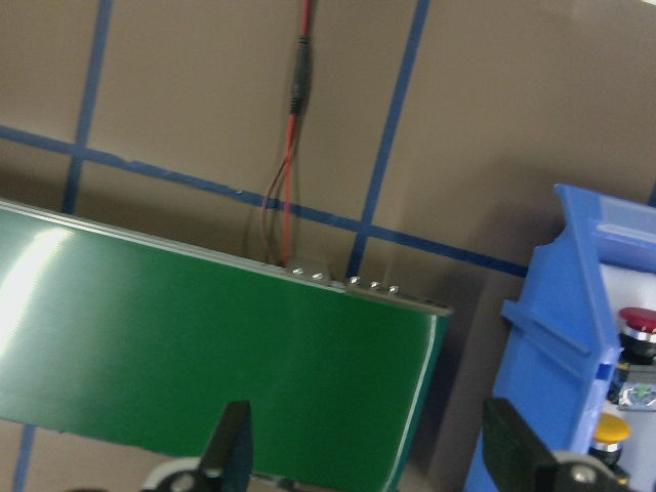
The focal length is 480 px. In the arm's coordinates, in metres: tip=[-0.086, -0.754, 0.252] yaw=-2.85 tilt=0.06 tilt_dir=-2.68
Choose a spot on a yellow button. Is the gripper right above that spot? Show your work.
Yellow button: pixel (613, 429)
Going straight down, the gripper lands at: (335, 306)
Gap right in the image ~ 0.220 m
Gap up in the image ~ -0.112 m
Image right, in the arm's axes = (cos(yaw), sin(yaw)) = (cos(-2.85), sin(-2.85)) = (-0.958, -0.287)
Image up, in the arm's axes = (-sin(yaw), cos(yaw)) = (0.287, -0.958)
Move = gap right * image right + gap up * image up = 0.220 * (-0.958, -0.287) + (-0.112) * (0.287, -0.958) = (-0.243, 0.044) m
Goal = tip + move = (-0.086, -0.754) + (-0.243, 0.044) = (-0.329, -0.710) m
Length of the move = sqrt((-0.243)**2 + 0.044**2) = 0.247 m
Lined up (within 0.02 m)? 0.247 >= 0.02, so no
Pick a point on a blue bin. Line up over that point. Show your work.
Blue bin: pixel (557, 368)
Going straight down, the gripper lands at: (335, 306)
Gap right in the image ~ 0.150 m
Gap up in the image ~ -0.044 m
Image right, in the arm's axes = (cos(yaw), sin(yaw)) = (cos(-2.85), sin(-2.85)) = (-0.958, -0.287)
Image up, in the arm's axes = (-sin(yaw), cos(yaw)) = (0.287, -0.958)
Move = gap right * image right + gap up * image up = 0.150 * (-0.958, -0.287) + (-0.044) * (0.287, -0.958) = (-0.156, -0.001) m
Goal = tip + move = (-0.086, -0.754) + (-0.156, -0.001) = (-0.242, -0.755) m
Length of the move = sqrt((-0.156)**2 + (-0.001)**2) = 0.156 m
Lined up before moving (within 0.02 m)? 0.156 >= 0.02, so no
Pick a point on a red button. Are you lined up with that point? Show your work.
Red button: pixel (641, 318)
Going straight down, the gripper lands at: (335, 306)
Gap right in the image ~ 0.241 m
Gap up in the image ~ -0.023 m
Image right, in the arm's axes = (cos(yaw), sin(yaw)) = (cos(-2.85), sin(-2.85)) = (-0.958, -0.287)
Image up, in the arm's axes = (-sin(yaw), cos(yaw)) = (0.287, -0.958)
Move = gap right * image right + gap up * image up = 0.241 * (-0.958, -0.287) + (-0.023) * (0.287, -0.958) = (-0.237, -0.047) m
Goal = tip + move = (-0.086, -0.754) + (-0.237, -0.047) = (-0.323, -0.801) m
Length of the move = sqrt((-0.237)**2 + (-0.047)**2) = 0.242 m
Lined up (within 0.02 m)? 0.242 >= 0.02, so no
